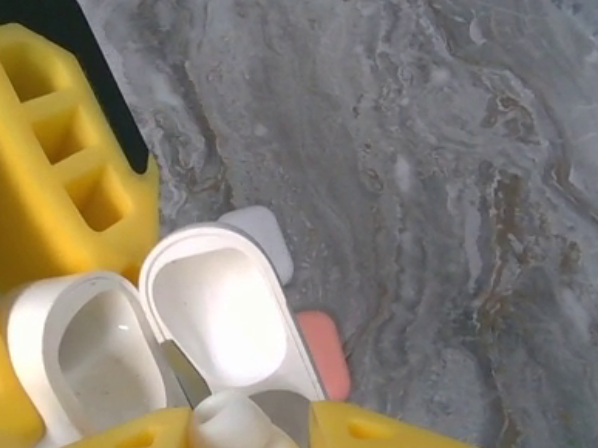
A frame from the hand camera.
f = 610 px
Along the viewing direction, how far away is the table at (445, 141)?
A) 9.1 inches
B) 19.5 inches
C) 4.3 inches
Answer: B) 19.5 inches
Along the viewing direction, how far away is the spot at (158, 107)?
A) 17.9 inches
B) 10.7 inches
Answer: A) 17.9 inches
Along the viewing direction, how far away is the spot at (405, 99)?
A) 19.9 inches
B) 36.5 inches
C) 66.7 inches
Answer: A) 19.9 inches
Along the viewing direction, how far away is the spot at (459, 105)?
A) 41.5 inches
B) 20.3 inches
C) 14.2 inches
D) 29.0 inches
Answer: B) 20.3 inches
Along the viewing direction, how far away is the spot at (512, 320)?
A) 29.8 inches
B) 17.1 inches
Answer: B) 17.1 inches
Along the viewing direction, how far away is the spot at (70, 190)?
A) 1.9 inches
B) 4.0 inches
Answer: B) 4.0 inches
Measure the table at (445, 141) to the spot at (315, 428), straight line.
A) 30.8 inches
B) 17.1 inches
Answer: B) 17.1 inches
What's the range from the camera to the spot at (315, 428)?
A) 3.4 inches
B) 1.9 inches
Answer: A) 3.4 inches
